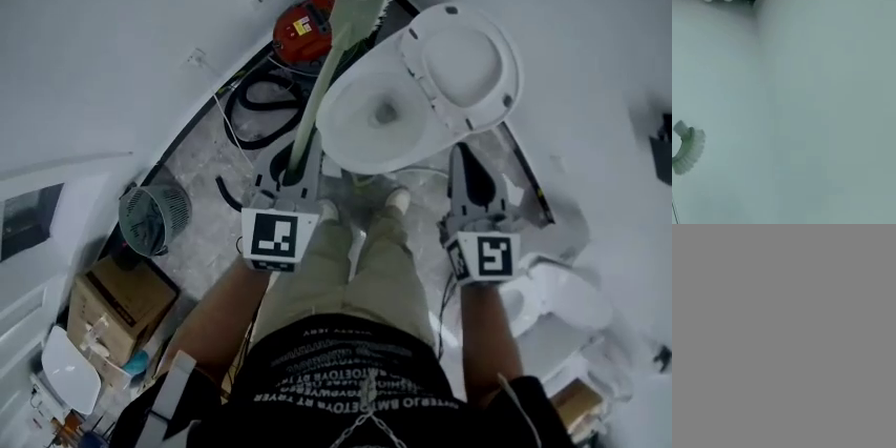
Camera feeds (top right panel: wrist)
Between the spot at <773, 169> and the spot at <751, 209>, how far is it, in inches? roughly 12.3 inches
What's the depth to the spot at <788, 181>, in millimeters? roughly 848 millimeters
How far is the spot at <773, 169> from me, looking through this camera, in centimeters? roughly 95.0 centimeters
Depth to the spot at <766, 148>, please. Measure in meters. roughly 0.969 meters
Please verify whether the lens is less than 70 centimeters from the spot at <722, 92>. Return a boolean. false
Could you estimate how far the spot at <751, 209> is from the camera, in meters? roughly 0.748 meters
